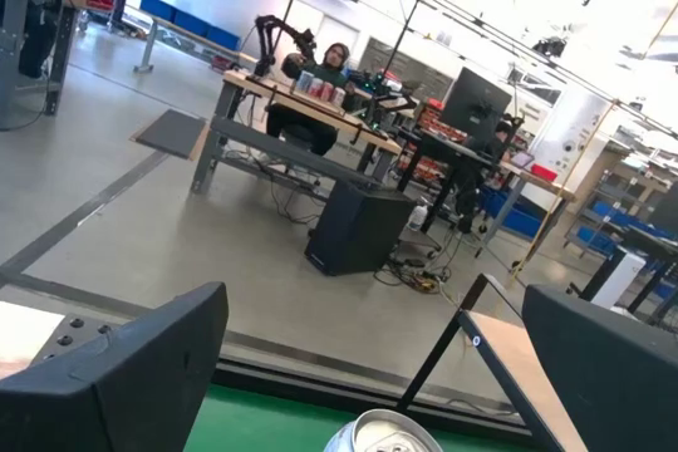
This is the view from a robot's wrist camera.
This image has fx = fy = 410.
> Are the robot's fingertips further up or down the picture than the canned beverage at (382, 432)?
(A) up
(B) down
(A) up
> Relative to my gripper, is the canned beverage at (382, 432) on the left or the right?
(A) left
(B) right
(B) right
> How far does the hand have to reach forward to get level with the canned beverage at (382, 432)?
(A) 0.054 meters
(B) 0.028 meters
(A) 0.054 meters
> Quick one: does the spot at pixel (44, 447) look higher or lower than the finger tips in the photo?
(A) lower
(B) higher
(A) lower
